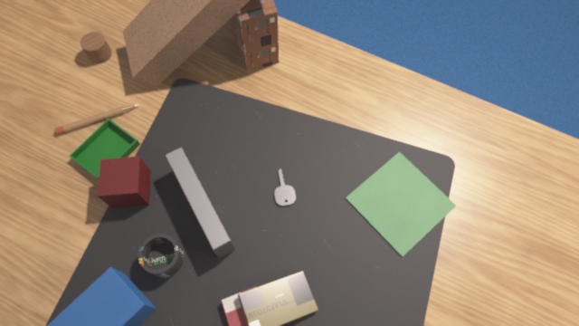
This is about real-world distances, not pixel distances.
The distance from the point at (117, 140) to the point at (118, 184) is 10.4 centimetres.
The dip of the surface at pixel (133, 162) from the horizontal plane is 0°.
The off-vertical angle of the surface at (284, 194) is 90°.
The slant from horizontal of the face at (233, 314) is 0°.
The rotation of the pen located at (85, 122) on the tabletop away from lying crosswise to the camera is 22°.
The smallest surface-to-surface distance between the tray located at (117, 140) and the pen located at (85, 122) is 0.7 centimetres.
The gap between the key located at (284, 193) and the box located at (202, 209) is 7.7 centimetres.
